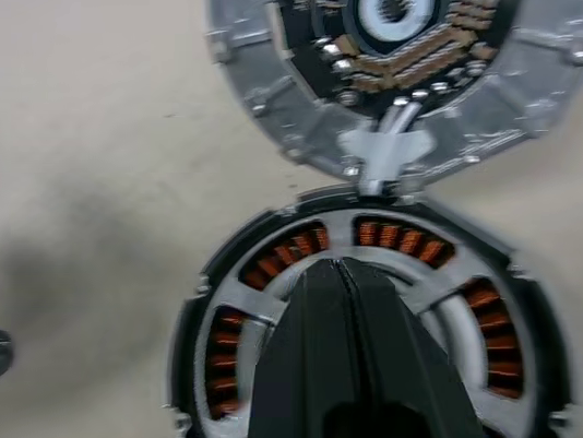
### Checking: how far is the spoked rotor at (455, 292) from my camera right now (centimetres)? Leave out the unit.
10.2

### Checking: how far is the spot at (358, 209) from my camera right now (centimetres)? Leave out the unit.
11.4

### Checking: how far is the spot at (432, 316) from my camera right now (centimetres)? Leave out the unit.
10.2

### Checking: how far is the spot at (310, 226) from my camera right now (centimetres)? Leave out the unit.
11.7

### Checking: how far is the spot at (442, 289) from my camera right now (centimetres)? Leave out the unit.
10.3

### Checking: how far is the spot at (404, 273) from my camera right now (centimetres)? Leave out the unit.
10.7

